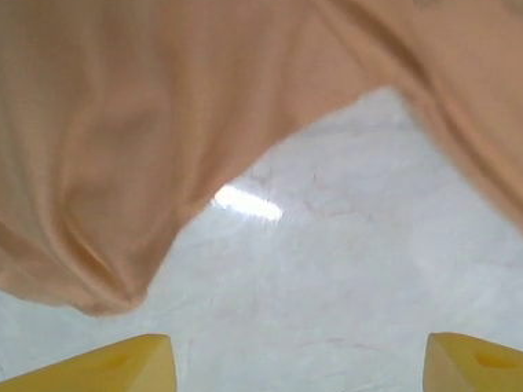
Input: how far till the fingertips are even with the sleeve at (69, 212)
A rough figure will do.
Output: 0.07 m
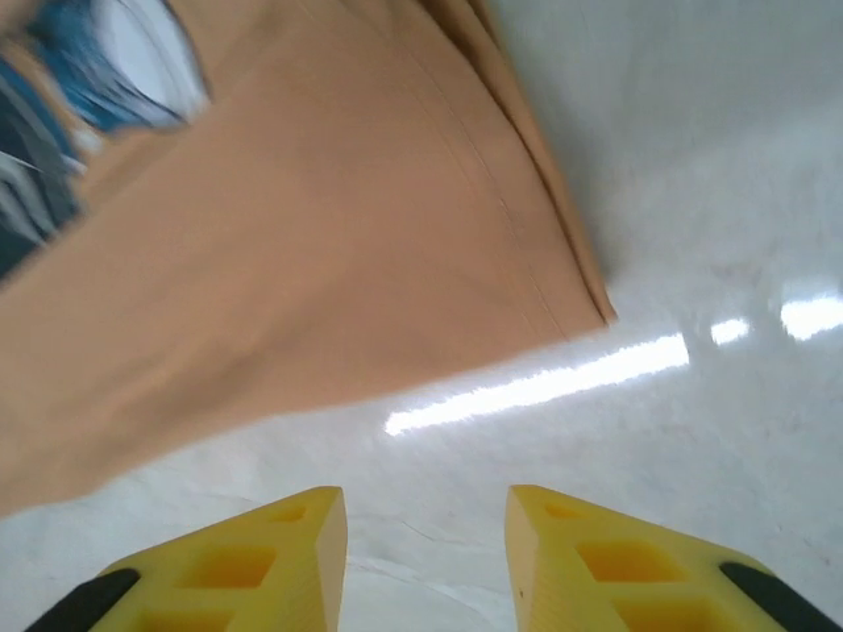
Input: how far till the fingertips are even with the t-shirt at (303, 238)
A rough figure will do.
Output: 0.09 m
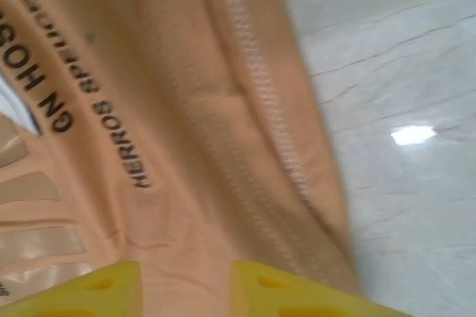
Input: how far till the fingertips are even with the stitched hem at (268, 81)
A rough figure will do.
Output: 0.06 m
